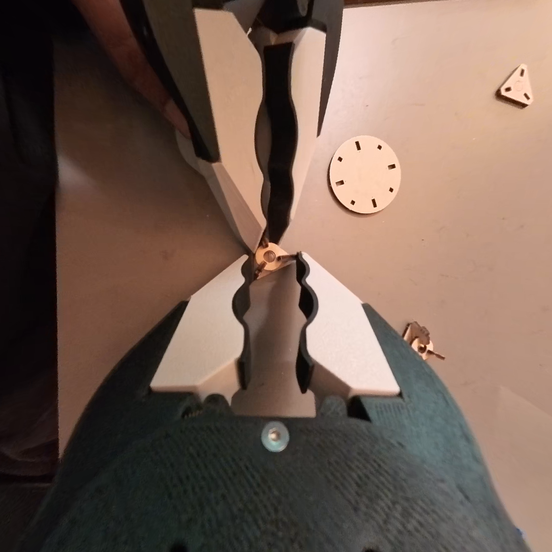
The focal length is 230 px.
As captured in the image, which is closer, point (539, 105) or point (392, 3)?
point (392, 3)

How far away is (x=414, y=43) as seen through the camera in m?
0.165

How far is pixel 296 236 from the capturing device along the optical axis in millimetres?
161

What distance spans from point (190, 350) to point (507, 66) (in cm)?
29.1

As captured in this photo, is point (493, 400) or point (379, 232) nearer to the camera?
point (379, 232)

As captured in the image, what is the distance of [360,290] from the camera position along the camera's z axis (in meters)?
0.170

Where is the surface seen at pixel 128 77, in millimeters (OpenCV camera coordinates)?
(-58, -78, 91)

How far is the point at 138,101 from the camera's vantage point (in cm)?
14.1

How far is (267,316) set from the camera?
16.1 cm

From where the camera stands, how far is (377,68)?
0.162 meters

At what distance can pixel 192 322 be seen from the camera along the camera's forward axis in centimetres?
8.3

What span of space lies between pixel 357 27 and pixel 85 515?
25.7 cm

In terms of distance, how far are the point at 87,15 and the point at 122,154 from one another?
0.232 feet

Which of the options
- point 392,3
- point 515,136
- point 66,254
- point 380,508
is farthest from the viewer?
point 515,136

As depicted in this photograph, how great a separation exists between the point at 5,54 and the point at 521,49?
0.336 metres

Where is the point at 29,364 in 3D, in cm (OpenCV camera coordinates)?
(-15.4, 5.5, 14.4)

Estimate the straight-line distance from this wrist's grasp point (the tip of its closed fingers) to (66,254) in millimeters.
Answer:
127

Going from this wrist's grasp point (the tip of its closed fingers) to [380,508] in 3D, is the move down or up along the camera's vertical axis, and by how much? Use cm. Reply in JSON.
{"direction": "down", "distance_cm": 5.5}

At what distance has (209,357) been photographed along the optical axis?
71 mm

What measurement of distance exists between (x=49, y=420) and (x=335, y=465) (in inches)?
9.41

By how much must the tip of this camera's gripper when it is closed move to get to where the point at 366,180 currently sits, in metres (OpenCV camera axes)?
(0.064, -0.052, 0.010)

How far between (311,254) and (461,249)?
12.0cm

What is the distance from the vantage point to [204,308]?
90mm

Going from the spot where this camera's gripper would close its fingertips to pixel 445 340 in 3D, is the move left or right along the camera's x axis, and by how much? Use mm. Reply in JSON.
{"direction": "right", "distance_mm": 133}

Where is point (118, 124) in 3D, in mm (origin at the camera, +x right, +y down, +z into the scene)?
(-96, -92, 140)

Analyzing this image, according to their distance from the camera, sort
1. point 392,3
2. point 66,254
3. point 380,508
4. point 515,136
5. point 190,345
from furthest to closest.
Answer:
point 515,136 > point 392,3 > point 66,254 > point 190,345 > point 380,508
